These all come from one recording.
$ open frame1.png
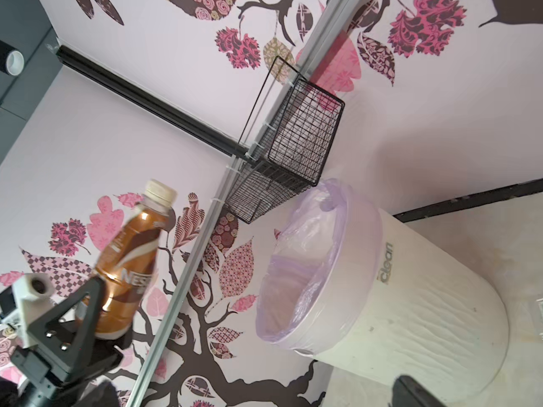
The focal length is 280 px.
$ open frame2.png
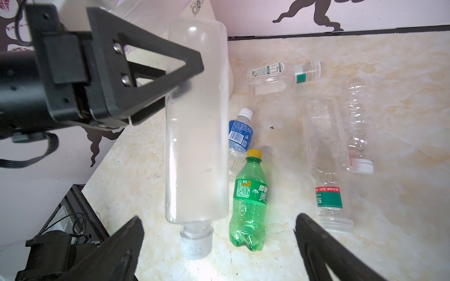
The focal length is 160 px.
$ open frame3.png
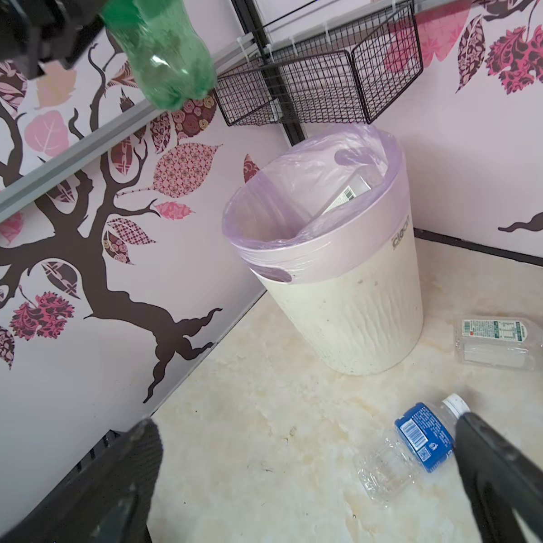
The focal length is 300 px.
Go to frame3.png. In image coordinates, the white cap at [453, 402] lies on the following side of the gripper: right.
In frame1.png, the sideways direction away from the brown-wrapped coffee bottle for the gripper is right.
